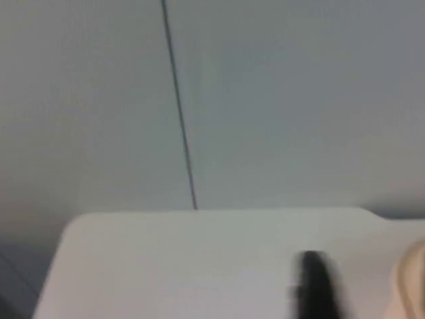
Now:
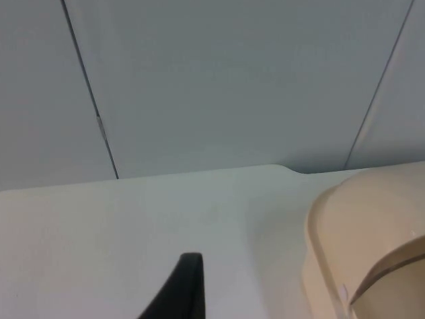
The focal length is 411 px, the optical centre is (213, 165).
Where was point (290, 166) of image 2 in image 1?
[373, 210]
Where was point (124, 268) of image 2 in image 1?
[198, 300]
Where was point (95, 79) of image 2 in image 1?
[186, 115]
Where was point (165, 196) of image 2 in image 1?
[241, 230]
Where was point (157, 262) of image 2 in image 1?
[230, 298]
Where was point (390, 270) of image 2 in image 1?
out of view
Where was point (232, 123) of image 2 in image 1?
[314, 162]
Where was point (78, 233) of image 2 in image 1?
[155, 260]
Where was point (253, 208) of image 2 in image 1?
[332, 252]
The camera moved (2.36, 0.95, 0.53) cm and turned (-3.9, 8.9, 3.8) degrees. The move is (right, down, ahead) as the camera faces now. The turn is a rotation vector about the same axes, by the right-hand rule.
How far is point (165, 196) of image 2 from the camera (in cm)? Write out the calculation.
In image 1: (241, 230)
Lens distortion: small
Without the rotation = (241, 230) rotated by (3.9, -8.9, -3.8) degrees = (180, 202)
Shift in x = 180 − 165 = 15 px
Pixels from centre = 180 − 213 = -33 px
Depth = (focal length × move right − pixels from centre × move ahead) ÷ shift = (411 × 2.36 − (-33) × 0.53) ÷ 15 = (969.96 − (-17.49)) ÷ 15 = 987.45 ÷ 15 = 65.8 cm
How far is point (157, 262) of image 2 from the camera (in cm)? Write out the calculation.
In image 1: (230, 298)
Lens distortion: small
Without the rotation = (230, 298) rotated by (3.9, -8.9, -3.8) degrees = (174, 269)
Shift in x = 174 − 157 = 17 px
Pixels from centre = 174 − 213 = -39 px
Depth = (focal length × move right − pixels from centre × move ahead) ÷ shift = (411 × 2.36 − (-39) × 0.53) ÷ 17 = (969.96 − (-20.67)) ÷ 17 = 990.63 ÷ 17 = 58.3 cm
